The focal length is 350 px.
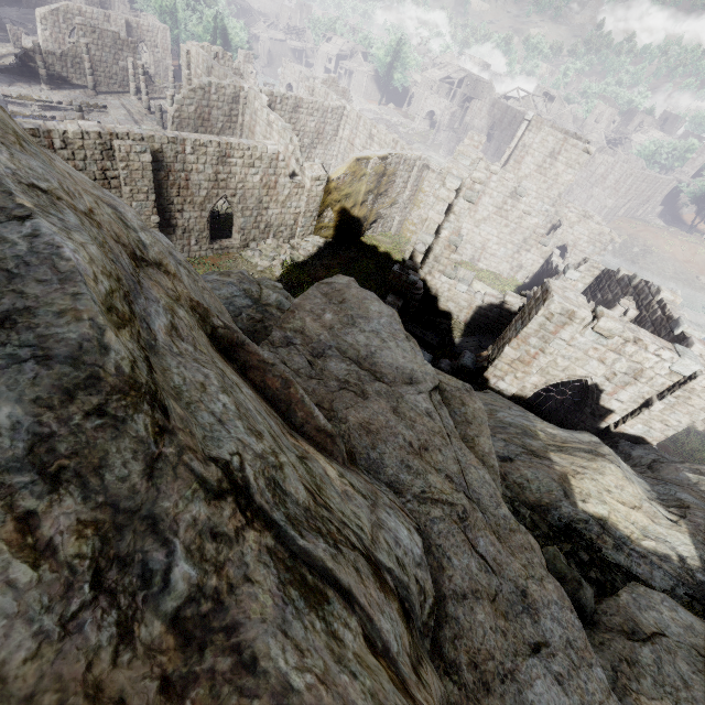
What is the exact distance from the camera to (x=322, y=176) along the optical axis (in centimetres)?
2186

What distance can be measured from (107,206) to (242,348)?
4.94ft

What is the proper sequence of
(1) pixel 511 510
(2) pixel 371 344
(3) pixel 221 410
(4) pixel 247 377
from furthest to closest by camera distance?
(1) pixel 511 510
(2) pixel 371 344
(4) pixel 247 377
(3) pixel 221 410

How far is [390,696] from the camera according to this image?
120 centimetres

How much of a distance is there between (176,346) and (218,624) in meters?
1.48

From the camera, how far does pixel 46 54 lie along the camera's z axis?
103ft

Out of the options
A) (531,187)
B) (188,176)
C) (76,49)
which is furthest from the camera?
(76,49)

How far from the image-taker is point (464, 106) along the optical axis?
74.1 meters

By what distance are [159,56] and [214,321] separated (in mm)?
61189

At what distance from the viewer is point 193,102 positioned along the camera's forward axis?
23.8 metres

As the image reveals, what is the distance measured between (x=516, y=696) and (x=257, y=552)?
7.77 ft

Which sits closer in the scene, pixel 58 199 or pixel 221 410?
pixel 221 410

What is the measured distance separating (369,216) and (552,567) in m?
27.0

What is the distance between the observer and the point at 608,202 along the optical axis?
48438 millimetres

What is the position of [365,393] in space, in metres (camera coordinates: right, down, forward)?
(0.14, 0.47, 3.99)

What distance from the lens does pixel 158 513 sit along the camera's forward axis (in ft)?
3.99

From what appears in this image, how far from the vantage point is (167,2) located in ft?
162

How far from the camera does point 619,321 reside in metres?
10.4

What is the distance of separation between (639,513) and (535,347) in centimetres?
575

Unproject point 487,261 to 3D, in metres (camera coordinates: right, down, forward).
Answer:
(11.19, -7.54, 29.23)

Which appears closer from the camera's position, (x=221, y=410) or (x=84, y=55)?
(x=221, y=410)

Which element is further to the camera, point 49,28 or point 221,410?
point 49,28

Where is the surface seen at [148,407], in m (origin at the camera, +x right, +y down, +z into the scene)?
(-0.81, 0.22, 1.40)
